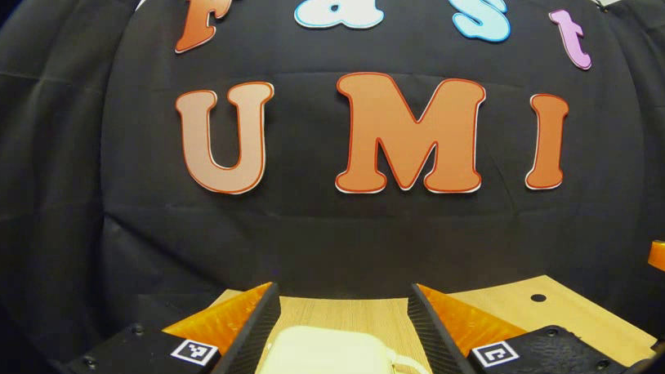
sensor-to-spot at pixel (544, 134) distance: 47.0 cm
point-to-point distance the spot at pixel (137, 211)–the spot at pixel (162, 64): 56.5 cm
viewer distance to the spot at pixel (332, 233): 68.7 cm
